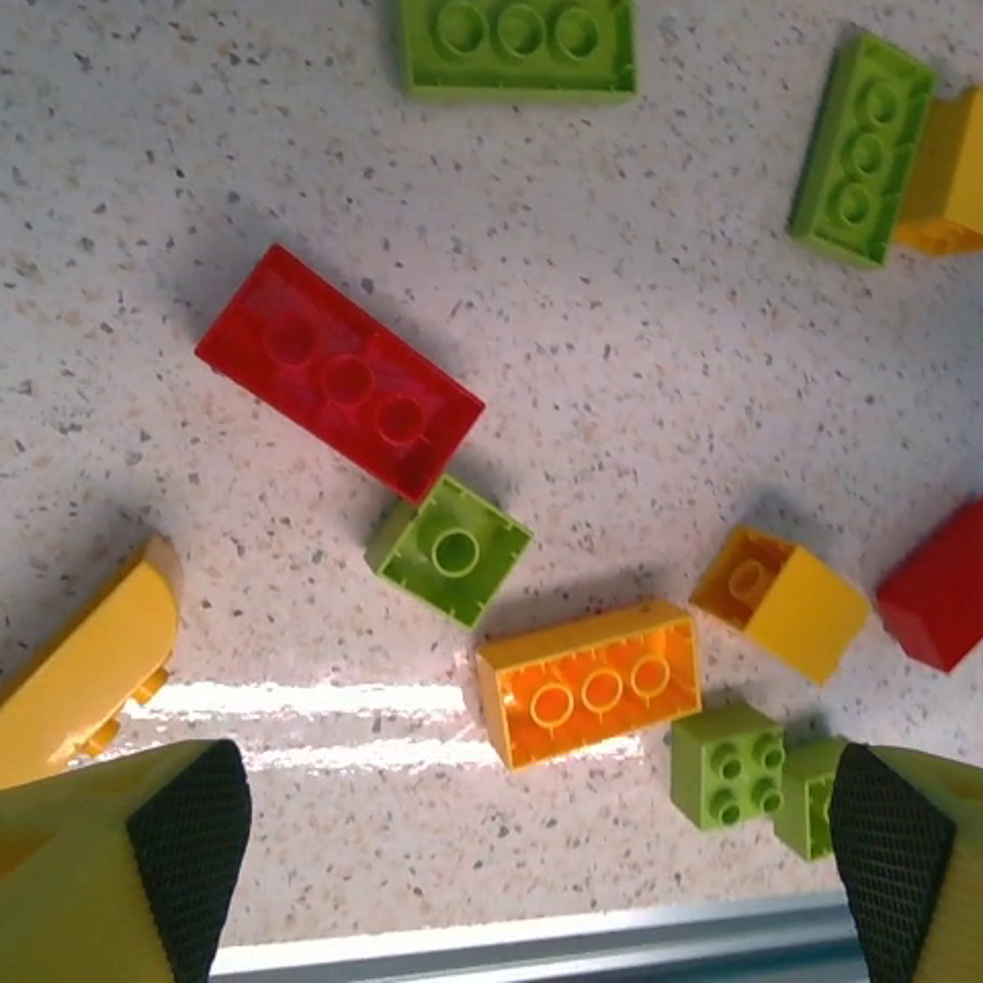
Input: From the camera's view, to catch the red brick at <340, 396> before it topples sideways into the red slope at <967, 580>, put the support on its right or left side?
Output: Right.
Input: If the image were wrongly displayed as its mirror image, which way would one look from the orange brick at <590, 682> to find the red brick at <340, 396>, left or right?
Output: Right.
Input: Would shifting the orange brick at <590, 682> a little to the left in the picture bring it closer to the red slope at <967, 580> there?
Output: No.
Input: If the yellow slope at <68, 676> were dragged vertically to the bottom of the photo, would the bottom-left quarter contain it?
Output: Yes.
